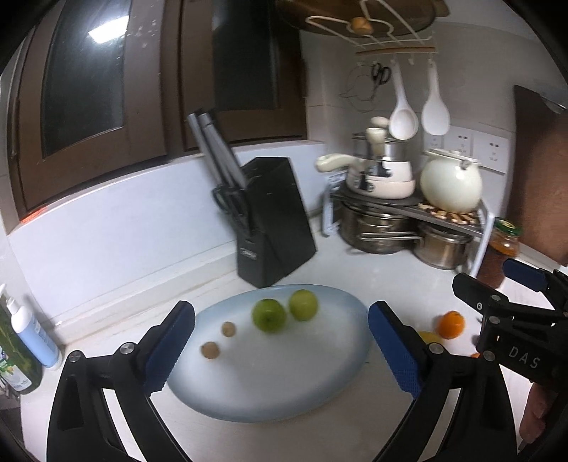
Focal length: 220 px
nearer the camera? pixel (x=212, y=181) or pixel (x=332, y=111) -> pixel (x=212, y=181)
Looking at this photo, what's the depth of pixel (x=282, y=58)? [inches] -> around 17.4 inches
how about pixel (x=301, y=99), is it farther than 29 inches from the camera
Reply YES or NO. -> NO
